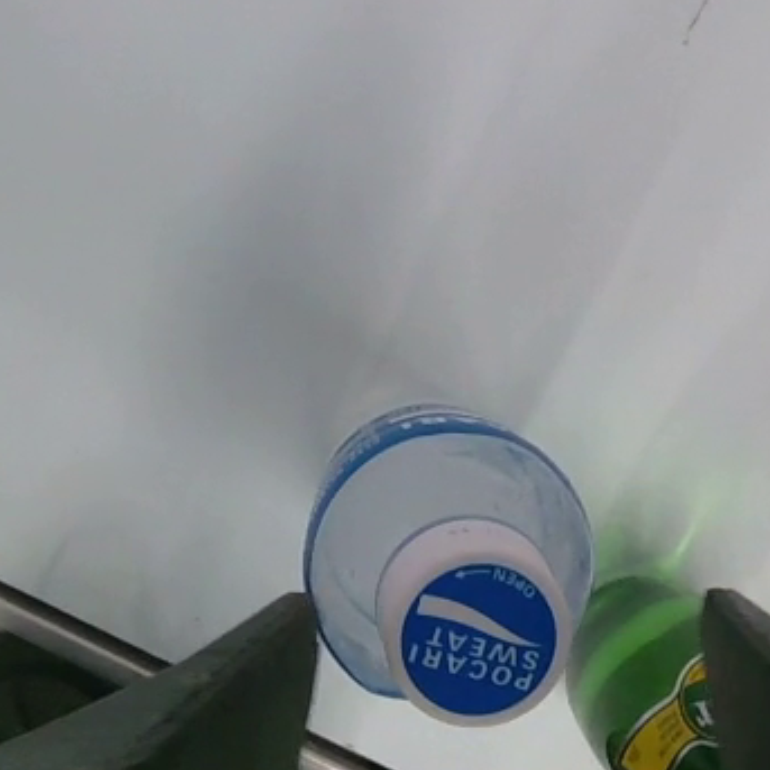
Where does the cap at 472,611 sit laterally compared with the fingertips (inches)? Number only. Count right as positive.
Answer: -0.2
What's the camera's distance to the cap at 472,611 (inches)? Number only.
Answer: 5.3
